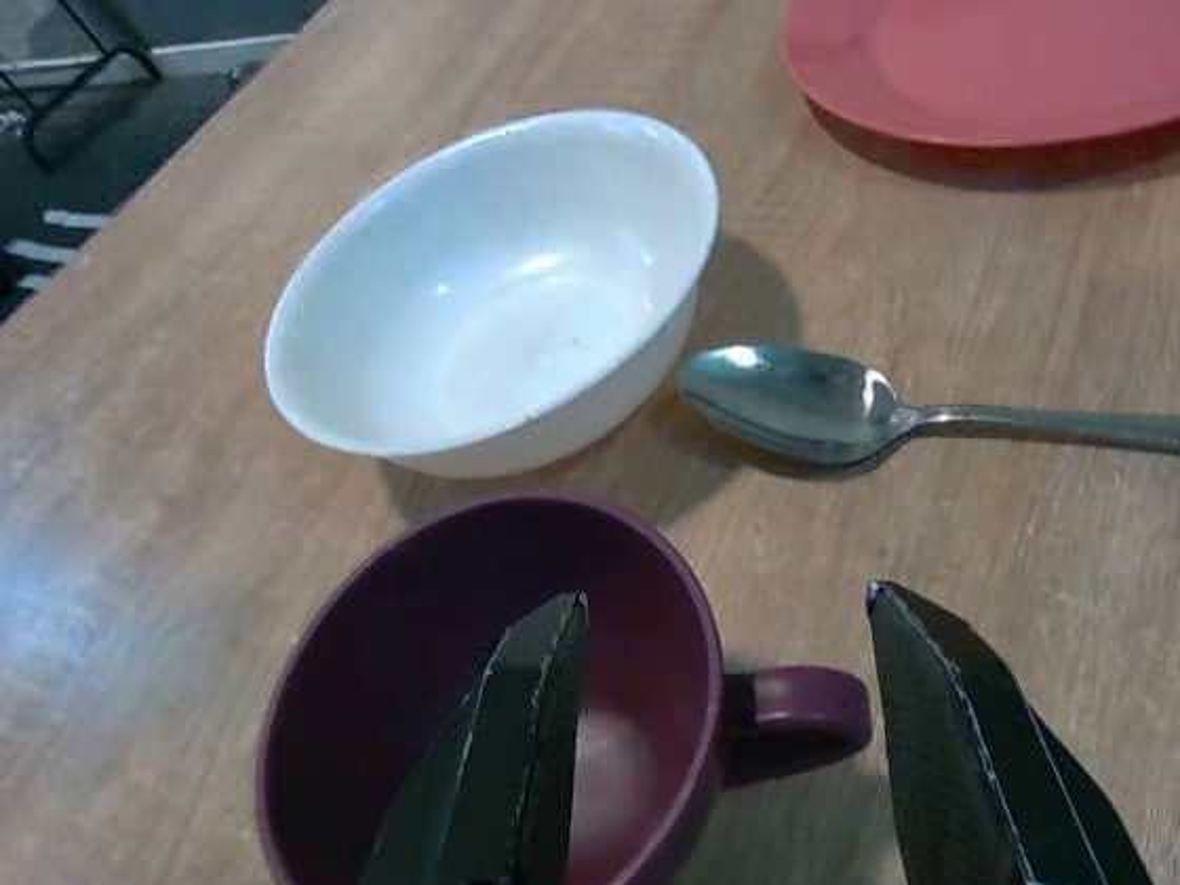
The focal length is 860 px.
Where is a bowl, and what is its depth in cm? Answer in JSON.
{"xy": [498, 304], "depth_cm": 32.1}
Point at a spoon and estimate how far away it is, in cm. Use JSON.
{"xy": [805, 405], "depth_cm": 24.7}
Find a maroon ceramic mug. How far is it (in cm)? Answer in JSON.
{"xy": [348, 732], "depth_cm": 18.6}
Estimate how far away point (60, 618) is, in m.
0.305
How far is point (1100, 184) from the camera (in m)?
0.274
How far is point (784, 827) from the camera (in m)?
0.189
